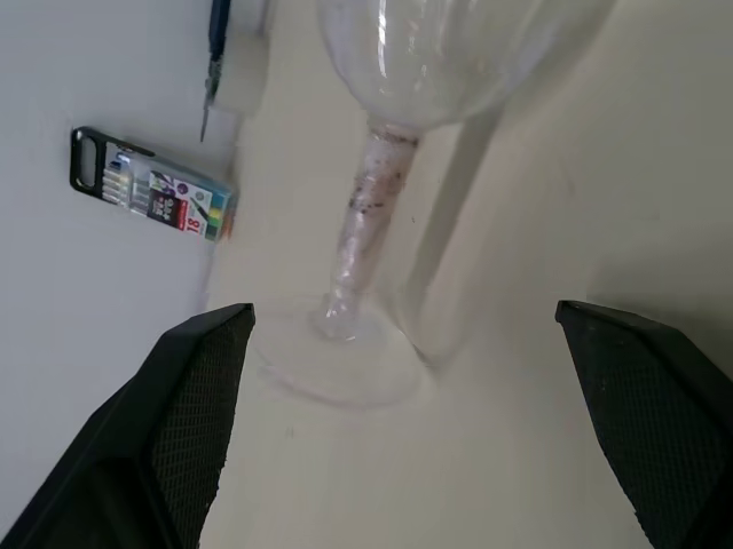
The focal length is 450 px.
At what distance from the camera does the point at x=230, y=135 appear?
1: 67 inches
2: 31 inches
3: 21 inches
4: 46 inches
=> 3: 21 inches
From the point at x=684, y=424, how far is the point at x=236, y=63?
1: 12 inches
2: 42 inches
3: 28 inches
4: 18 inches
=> 4: 18 inches
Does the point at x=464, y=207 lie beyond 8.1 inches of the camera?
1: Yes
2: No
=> 2: No
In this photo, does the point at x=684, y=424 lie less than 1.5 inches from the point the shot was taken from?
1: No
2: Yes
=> 1: No
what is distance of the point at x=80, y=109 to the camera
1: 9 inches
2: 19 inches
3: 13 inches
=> 2: 19 inches
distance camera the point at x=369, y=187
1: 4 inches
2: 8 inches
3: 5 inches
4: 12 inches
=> 3: 5 inches
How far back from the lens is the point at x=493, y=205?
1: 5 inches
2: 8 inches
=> 1: 5 inches
